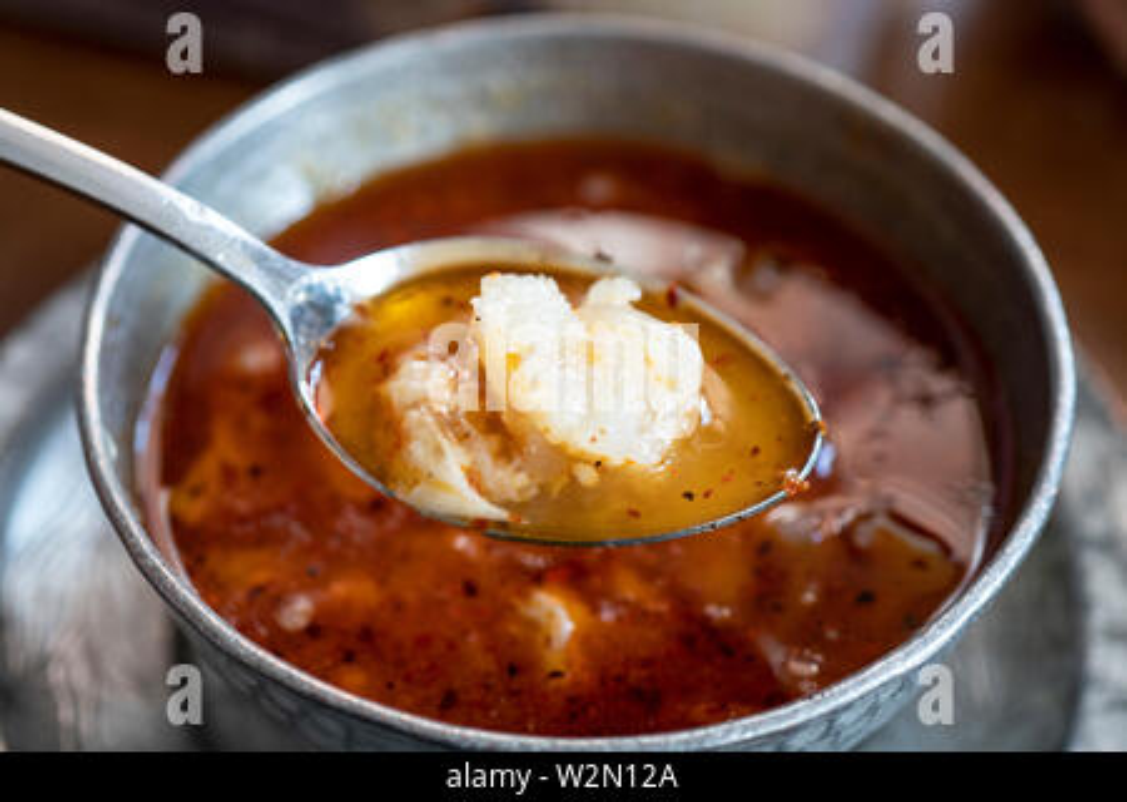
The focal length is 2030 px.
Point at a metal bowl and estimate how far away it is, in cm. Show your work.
Position in the image: (592, 98)
Edges: (96, 294), (1050, 286)
Size in the image = sqrt((1050 - 96)^2 + (294 - 286)^2) = 954 px
True size ≈ 14.2 cm
Distance from the camera = focal length * true size / size in the image = 2030 * 14.2 / 954 = 30.2 cm
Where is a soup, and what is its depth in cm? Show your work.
Position in the image: (592, 600)
Edges: (149, 502), (982, 442)
Size in the image = sqrt((982 - 149)^2 + (502 - 442)^2) = 835 px
True size ≈ 11.4 cm
Distance from the camera = focal length * true size / size in the image = 2030 * 11.4 / 835 = 27.7 cm
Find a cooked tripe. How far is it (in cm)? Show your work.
Position in the image: (542, 397)
Edges: (399, 454), (694, 342)
Size in the image = sqrt((694 - 399)^2 + (454 - 342)^2) = 316 px
True size ≈ 3.9 cm
Distance from the camera = focal length * true size / size in the image = 2030 * 3.9 / 316 = 25.1 cm
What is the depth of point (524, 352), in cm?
24.8
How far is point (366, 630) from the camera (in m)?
0.268
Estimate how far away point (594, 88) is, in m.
0.318
